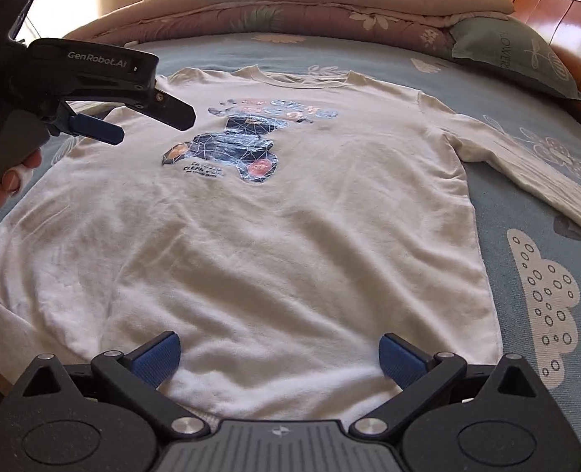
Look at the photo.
The camera sees the shirt near 270,249 at a depth of 7.3 inches.
The camera sees pixel 542,299 at a depth of 6.5 inches.
The camera sees pixel 479,215 at a depth of 8.8 inches.
The camera sees pixel 64,90 at a depth of 4.8 inches.
The camera sees pixel 135,209 at a depth of 8.3 inches.
The camera sees pixel 83,285 at a depth of 6.5 inches.
